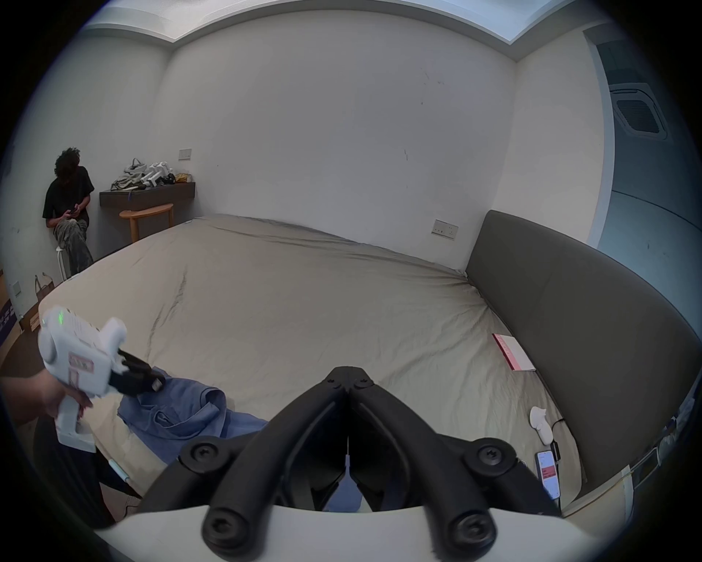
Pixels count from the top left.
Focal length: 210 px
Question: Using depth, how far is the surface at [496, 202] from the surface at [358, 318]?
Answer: 126.5cm.

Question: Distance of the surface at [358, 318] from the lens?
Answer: 66.2cm.

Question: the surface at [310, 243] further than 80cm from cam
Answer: Yes.

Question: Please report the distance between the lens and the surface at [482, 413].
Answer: 39.3cm.

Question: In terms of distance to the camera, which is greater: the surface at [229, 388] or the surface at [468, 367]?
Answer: The surface at [468, 367].

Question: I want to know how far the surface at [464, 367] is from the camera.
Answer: 54.3cm.

